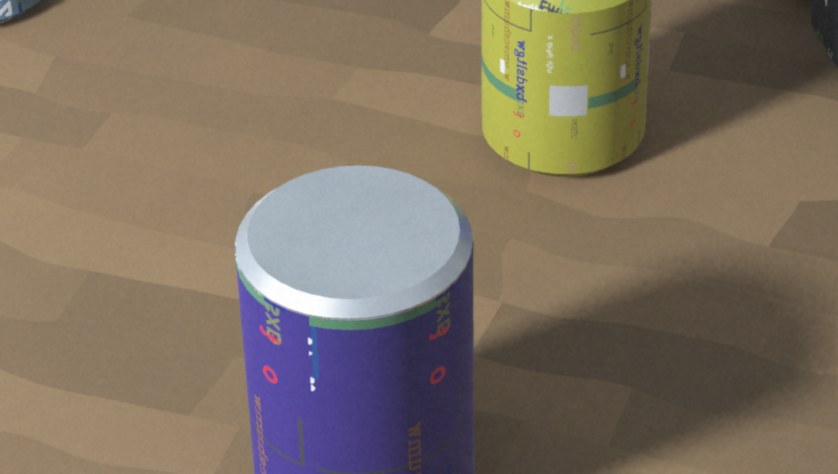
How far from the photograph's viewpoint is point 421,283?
71.3cm

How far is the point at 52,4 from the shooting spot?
3.391 ft

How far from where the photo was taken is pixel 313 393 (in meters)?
0.729

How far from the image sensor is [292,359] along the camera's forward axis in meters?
0.724

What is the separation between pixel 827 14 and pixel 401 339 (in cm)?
34.5

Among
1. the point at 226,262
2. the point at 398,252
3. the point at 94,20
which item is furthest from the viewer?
the point at 94,20

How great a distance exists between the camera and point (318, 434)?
0.740 meters

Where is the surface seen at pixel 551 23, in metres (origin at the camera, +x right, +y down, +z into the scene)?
(0.049, -0.080, 0.879)

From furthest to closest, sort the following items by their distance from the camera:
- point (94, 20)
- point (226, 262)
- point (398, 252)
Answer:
point (94, 20), point (226, 262), point (398, 252)

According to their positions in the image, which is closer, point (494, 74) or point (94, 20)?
point (494, 74)

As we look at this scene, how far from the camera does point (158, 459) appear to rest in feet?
2.666

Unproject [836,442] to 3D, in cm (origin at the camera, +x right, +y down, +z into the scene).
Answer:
(14.4, 7.1, 81.3)

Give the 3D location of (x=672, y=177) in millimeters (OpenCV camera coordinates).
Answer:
(100, -24, 930)

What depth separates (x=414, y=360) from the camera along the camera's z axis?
0.724 metres

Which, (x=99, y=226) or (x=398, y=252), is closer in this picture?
(x=398, y=252)

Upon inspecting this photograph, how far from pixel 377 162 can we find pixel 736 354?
0.175 m

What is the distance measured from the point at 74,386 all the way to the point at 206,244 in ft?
0.293

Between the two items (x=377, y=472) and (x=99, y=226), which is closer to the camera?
(x=377, y=472)

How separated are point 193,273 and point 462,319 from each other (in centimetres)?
18.3

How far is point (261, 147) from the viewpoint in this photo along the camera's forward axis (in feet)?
3.117

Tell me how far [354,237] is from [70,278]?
19.4 centimetres

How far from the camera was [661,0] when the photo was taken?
1027 mm

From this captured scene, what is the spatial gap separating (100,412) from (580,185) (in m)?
0.216
